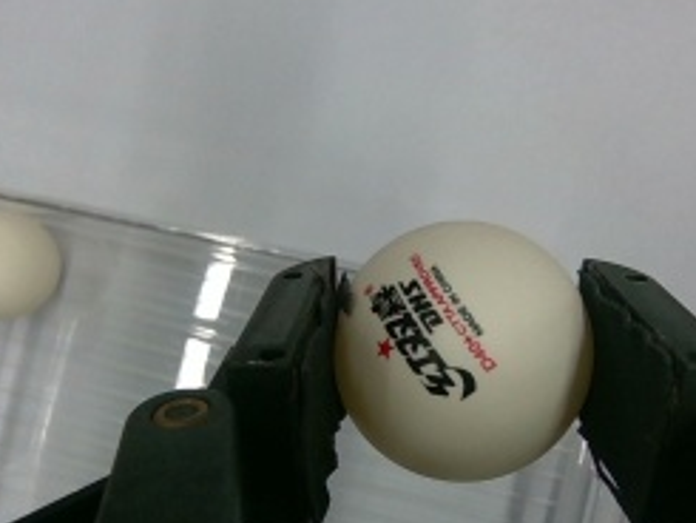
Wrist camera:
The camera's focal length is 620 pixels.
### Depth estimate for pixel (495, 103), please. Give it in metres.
0.239m

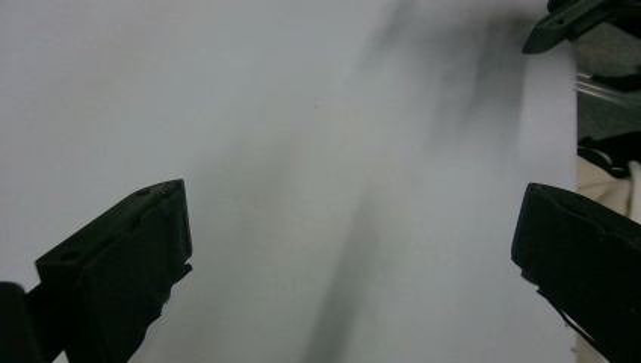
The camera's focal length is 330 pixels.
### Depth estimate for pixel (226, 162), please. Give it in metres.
0.221m

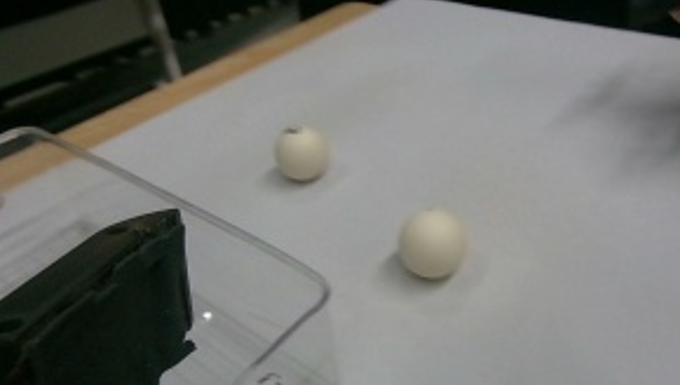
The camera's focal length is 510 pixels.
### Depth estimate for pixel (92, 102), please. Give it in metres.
1.855m

